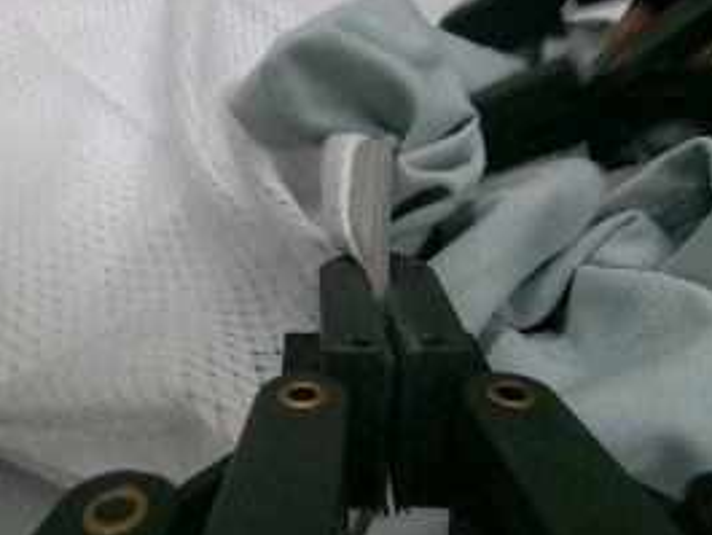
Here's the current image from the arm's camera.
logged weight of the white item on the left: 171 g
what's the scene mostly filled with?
Loose, rumpled fabric, white mesh on the left and pale grey-blue cloth on the right.

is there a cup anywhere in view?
No, there's no cup in view.

which is deeper the garment near (681, 337) or pixel (100, 71)
Reply in plain English.
Pixel (100, 71) is deeper.

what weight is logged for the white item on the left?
171 g

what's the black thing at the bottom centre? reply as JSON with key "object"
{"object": "gripper jaws"}

